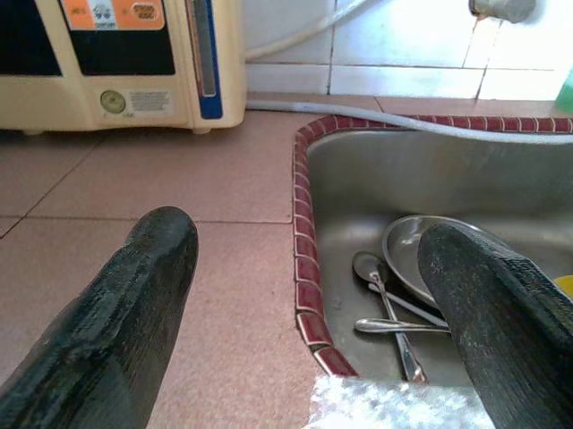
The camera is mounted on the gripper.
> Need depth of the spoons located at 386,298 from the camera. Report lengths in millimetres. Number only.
387
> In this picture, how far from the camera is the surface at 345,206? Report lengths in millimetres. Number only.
445
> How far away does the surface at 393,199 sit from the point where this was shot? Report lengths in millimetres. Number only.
455
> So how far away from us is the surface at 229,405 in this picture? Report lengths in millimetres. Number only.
145
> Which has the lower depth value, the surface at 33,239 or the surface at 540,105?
surface at 33,239
